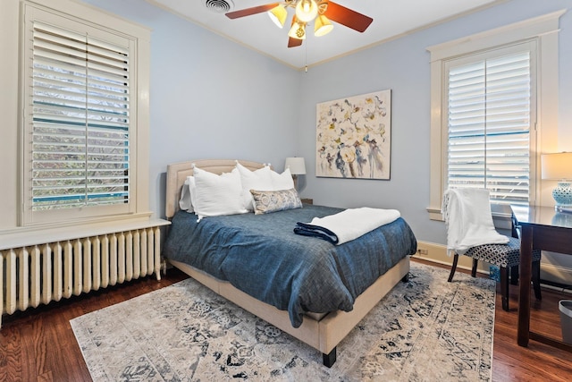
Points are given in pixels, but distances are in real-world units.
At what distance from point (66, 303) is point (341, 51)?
430 cm

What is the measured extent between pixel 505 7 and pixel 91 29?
4.02 m

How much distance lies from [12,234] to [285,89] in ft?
12.2

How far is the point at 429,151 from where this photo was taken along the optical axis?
3.19m

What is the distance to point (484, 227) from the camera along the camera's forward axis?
7.93ft

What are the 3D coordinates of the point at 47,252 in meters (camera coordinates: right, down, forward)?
(-1.78, 0.46, 1.96)

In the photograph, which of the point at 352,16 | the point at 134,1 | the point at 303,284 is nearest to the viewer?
the point at 303,284

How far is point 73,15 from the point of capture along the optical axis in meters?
2.24

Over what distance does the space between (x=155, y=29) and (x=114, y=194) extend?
5.84 ft

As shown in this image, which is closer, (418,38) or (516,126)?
(516,126)

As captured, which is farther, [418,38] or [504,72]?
[418,38]

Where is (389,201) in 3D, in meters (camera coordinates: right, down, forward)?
(1.41, 0.15, 3.57)

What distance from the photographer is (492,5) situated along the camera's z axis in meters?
2.73

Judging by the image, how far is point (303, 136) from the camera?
4547 mm

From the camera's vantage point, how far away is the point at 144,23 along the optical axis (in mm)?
2691

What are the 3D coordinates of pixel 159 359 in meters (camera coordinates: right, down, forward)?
(-0.74, 0.99, 1.54)

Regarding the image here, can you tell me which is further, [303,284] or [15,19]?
[15,19]

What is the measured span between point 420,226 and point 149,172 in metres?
3.28

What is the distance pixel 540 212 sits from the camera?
210 cm

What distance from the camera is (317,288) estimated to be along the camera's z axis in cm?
144

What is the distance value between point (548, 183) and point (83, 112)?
14.2ft

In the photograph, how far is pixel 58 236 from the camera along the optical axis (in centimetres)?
202

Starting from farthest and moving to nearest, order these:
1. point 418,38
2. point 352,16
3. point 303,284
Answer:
point 418,38 → point 352,16 → point 303,284
